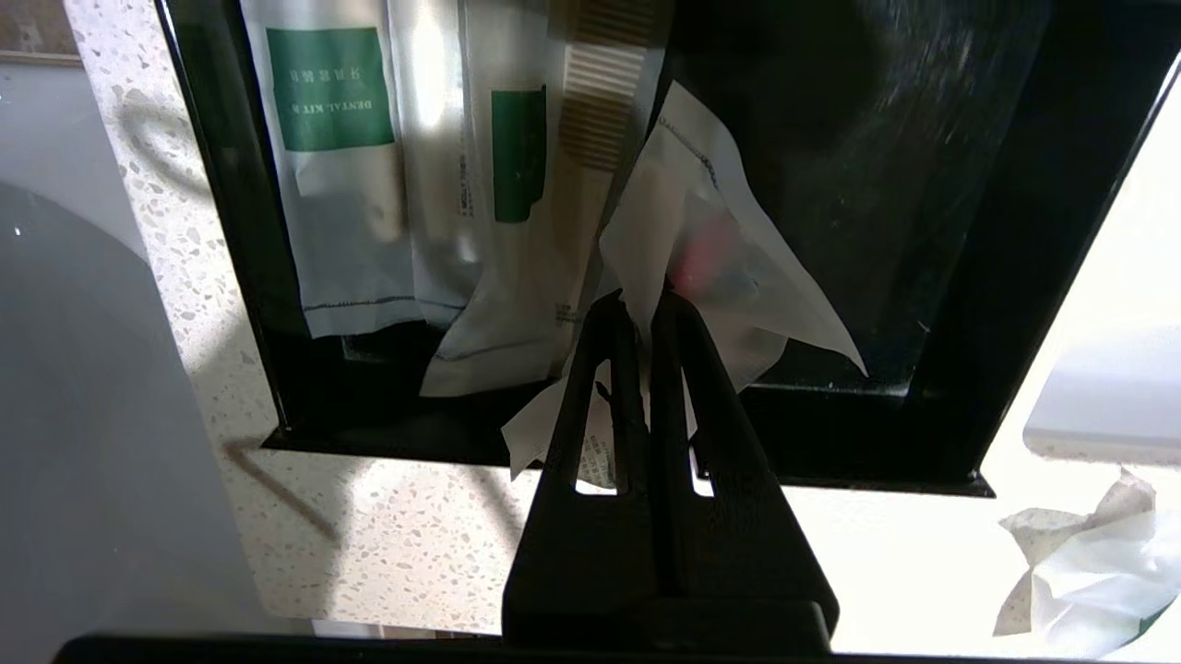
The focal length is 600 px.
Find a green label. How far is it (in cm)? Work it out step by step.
Location: (331, 92)
Opposite edges: (275, 93), (384, 79)
Apparent size = sqrt((384 - 275)^2 + (93 - 79)^2) = 110 px
True size ≈ 2.6 cm
Depth = focal length * true size / apparent size = 600 * 2.6 / 110 = 14.2 cm
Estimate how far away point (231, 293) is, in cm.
21.5
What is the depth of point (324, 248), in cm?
17.4
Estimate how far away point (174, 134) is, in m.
0.189
